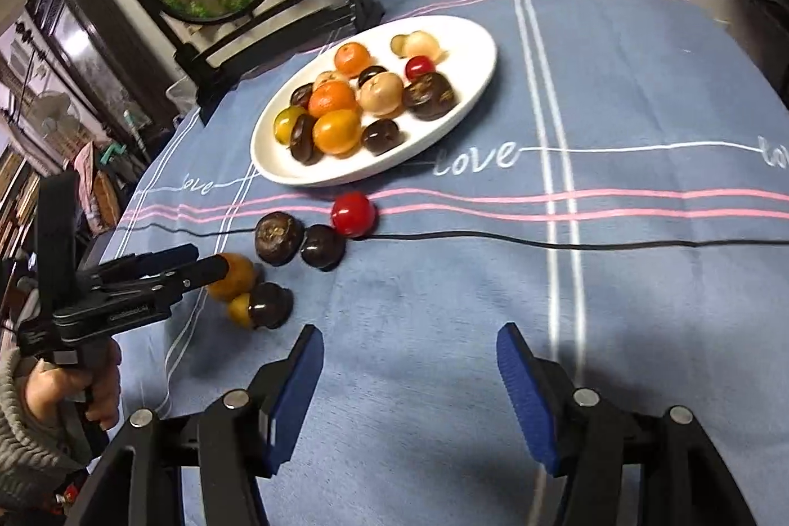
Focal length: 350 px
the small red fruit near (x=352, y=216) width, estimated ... 3 cm.
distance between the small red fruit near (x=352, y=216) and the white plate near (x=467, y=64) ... 19 cm.
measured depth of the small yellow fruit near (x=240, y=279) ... 24 cm.
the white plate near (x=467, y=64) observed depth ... 29 cm.
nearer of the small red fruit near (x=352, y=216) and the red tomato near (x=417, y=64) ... The small red fruit.
